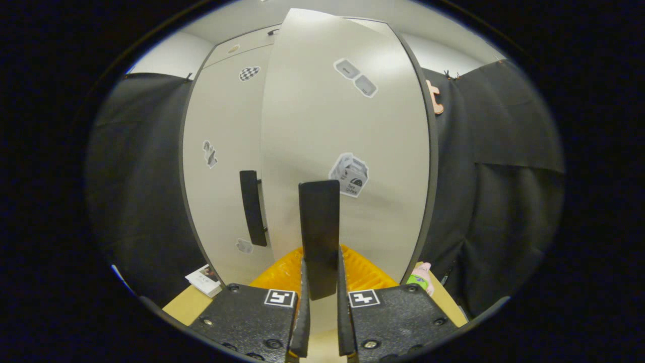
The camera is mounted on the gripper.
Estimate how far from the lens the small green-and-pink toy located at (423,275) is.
36.6 cm
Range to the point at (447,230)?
68.6 cm
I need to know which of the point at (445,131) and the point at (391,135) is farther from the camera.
the point at (445,131)
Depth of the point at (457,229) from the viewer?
67.1 cm
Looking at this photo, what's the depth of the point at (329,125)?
15.5 cm
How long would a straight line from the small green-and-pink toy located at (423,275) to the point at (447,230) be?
50.0 cm
